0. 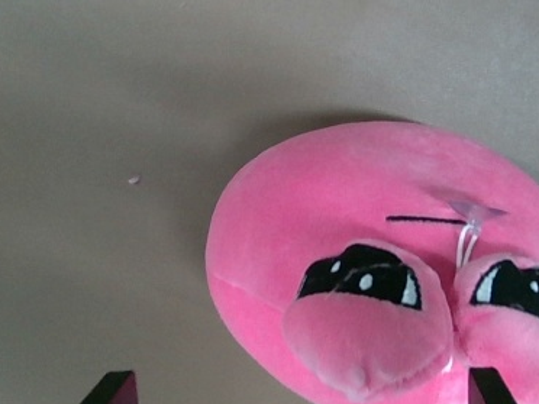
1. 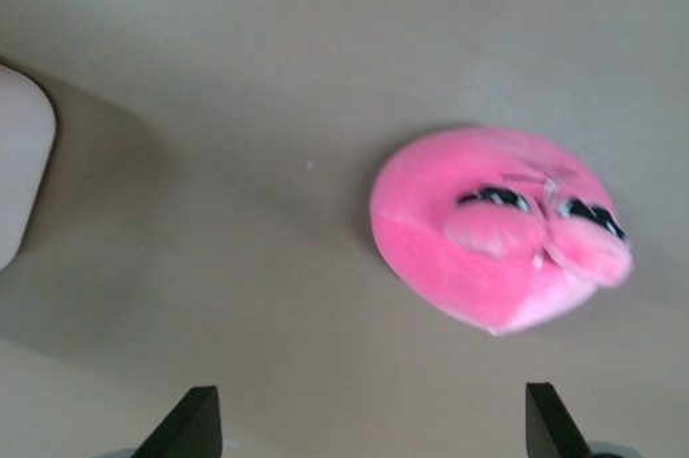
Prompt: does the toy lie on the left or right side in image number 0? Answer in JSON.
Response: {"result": "right"}

